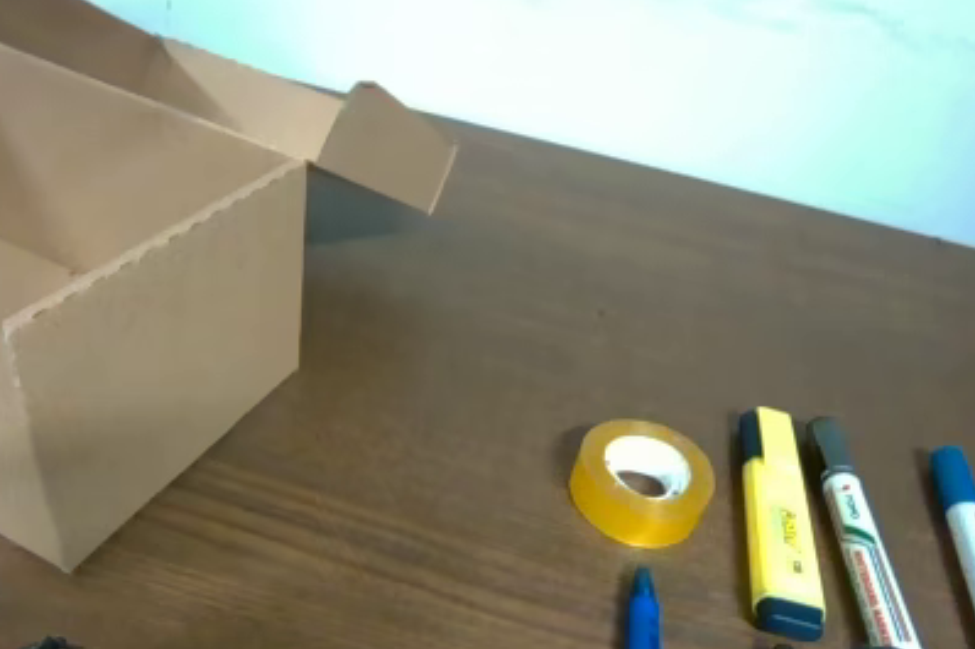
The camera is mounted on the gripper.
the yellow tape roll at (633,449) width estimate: 2.0in.
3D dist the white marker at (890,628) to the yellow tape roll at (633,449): 4.5in.
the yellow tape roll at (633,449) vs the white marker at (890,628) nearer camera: The white marker.
